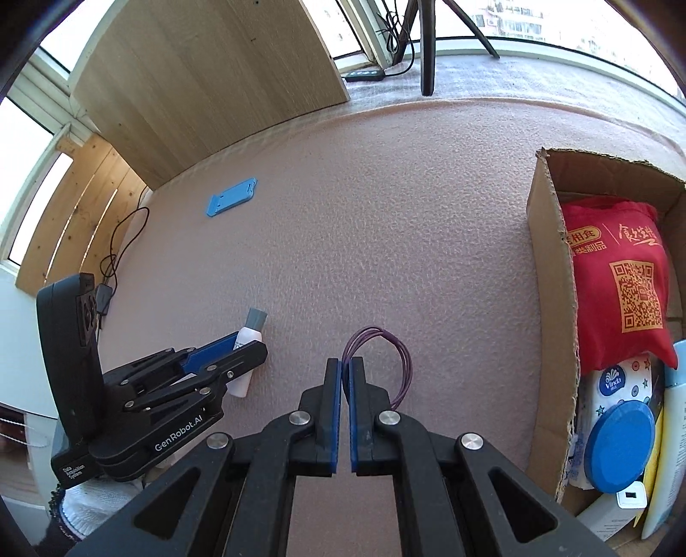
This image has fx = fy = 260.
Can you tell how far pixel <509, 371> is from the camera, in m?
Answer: 0.135 metres
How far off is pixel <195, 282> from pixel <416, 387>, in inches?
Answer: 10.6 inches
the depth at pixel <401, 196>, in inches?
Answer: 8.1 inches
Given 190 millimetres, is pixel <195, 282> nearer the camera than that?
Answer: no
